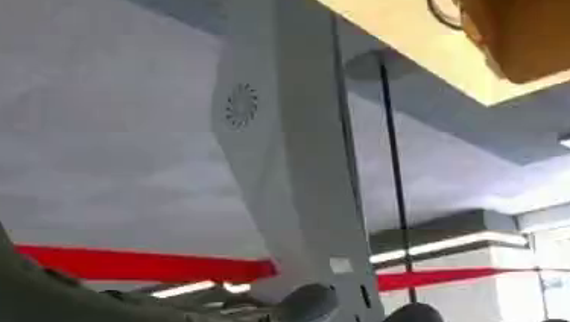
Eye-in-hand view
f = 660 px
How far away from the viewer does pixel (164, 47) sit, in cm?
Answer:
222.0 cm
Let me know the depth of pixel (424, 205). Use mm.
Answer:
4823 mm
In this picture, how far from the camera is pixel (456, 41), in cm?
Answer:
61.0 cm
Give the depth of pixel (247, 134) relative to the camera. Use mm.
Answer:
1339 mm
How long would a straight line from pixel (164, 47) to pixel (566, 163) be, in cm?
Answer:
285.5 cm
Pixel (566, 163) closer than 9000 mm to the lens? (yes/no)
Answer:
yes
